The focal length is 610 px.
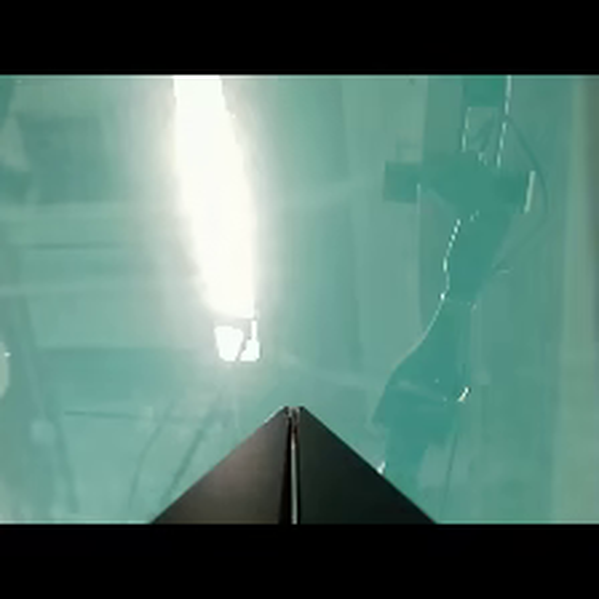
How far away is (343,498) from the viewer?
0.363ft

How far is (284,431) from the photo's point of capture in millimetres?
147

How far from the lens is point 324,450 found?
13.4 cm

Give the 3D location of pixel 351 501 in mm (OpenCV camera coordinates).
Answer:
(16, 30, 110)

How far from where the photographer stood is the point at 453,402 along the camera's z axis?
375 mm

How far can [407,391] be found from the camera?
14.91 inches

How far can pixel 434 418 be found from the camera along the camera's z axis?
1.251 ft

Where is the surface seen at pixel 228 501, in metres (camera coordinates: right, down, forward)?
(-0.006, 0.031, 0.111)

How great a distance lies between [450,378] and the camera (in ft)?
1.212

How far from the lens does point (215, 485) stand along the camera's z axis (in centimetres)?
11.8

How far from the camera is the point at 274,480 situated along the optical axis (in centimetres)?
12.4

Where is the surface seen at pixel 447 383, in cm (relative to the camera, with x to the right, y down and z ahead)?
(11.4, 3.1, 37.1)
